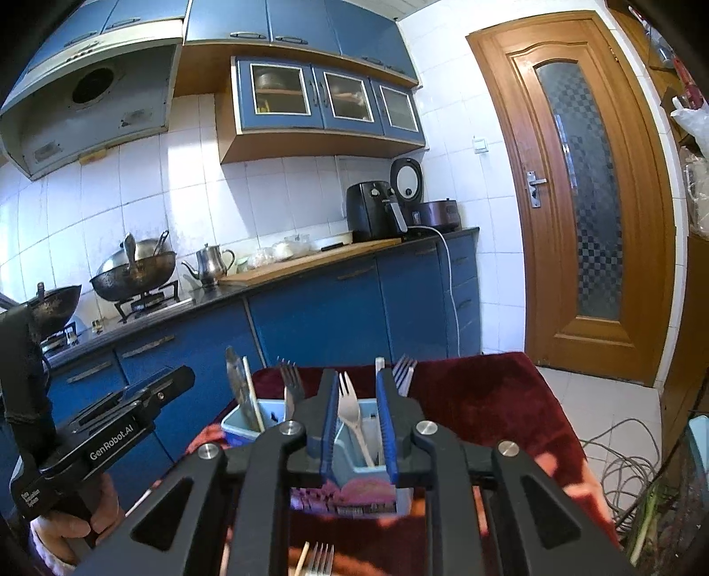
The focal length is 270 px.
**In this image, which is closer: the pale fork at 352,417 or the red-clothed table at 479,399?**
The pale fork.

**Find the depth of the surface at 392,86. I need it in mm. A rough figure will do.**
1155mm.

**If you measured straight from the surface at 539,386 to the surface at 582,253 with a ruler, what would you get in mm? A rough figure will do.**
1037mm.

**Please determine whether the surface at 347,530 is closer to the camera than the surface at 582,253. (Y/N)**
Y.

